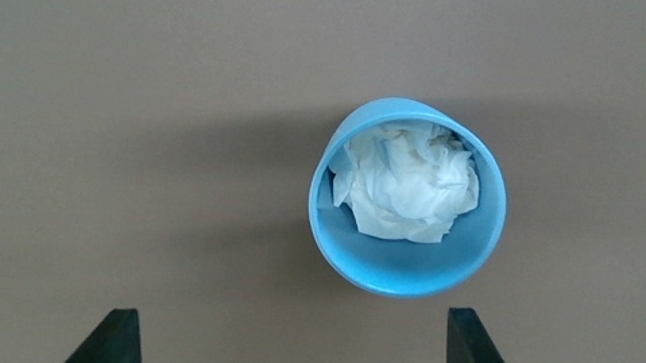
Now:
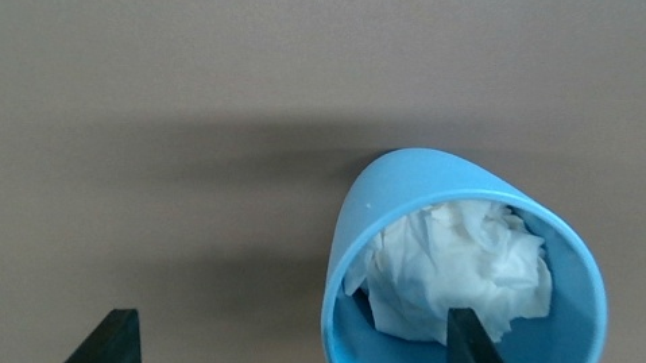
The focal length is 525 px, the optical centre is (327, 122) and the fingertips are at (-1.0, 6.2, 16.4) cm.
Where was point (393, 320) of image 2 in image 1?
[370, 224]
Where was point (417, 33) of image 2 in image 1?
[384, 9]
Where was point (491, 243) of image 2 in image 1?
[434, 158]
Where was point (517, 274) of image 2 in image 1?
[455, 180]
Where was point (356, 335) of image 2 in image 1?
[342, 232]
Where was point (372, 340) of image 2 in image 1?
[355, 237]
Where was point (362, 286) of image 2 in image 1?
[346, 200]
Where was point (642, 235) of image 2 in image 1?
[580, 161]
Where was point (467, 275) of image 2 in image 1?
[421, 186]
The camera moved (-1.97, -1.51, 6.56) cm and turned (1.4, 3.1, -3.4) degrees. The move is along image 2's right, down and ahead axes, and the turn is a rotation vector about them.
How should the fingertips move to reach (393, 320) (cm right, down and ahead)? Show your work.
In image 1: (370, 224)
Lens distortion: small
Corrected for the turn = (370, 224) rotated by (-1.4, -3.1, 3.4) degrees = (335, 239)
Parallax in y = 239 - 320 = -81 px
Pixels from centre = 239 - 122 = 117 px
Depth = (focal length * move down - pixels from centre * move ahead) / parallax = (525 * (-1.51) - 117 * 6.56) / (-81) = (-792.75 - 767.52) / (-81) = -1560.27 / (-81) = 19.3 cm
Right of the camera = (x - centre x) * depth / focal length = (393 - 327) * 19.3 / 525 = 2.4 cm
Down from the camera = (y - centre y) * depth / focal length = (320 - 122) * 19.3 / 525 = 7.3 cm
From the fingertips = (right, down, depth) - fingertips = (2.4, 7.3, 19.3) - (-1.0, 6.2, 16.4) = (3.4, 1.1, 2.9) cm
Between the fingers? no
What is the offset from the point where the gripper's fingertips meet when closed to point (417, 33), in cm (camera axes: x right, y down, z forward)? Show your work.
In image 1: (384, 9)
Lens distortion: small
Corrected for the turn = (384, 9) rotated by (-1.4, -3.1, 3.4) degrees = (361, 26)
Parallax in x = 361 - 417 = -56 px
Pixels from centre = 361 - 327 = 34 px
Depth = (focal length * move right - pixels from centre * move ahead) / parallax = (525 * (-1.97) - 34 * 6.56) / (-56) = (-1034.25 - 223.04) / (-56) = -1257.29 / (-56) = 22.5 cm
Right of the camera = (x - centre x) * depth / focal length = (417 - 327) * 22.5 / 525 = 3.9 cm
Down from the camera = (y - centre y) * depth / focal length = (33 - 122) * 22.5 / 525 = -3.8 cm
From the fingertips = (right, down, depth) - fingertips = (3.9, -3.8, 22.5) - (-1.0, 6.2, 16.4) = (4.9, -10.0, 6.1) cm
Between the fingers? no
